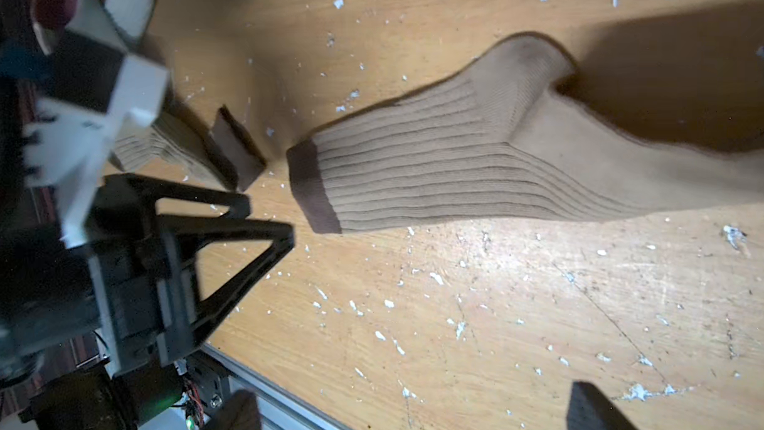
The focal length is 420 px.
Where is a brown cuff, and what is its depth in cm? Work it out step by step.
Location: (310, 194)
Endpoints: (296, 145), (323, 233)
Size in pixels = sqrt((323 - 296)^2 + (233 - 145)^2) = 92 px
Physical size ≈ 6.4 cm
Depth = focal length * physical size / size in pixels = 420 * 6.4 / 92 = 29.2 cm
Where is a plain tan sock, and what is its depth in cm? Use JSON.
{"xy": [485, 145], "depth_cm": 22.4}
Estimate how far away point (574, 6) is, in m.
0.186
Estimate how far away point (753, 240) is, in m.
0.167
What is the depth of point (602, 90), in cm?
18.6
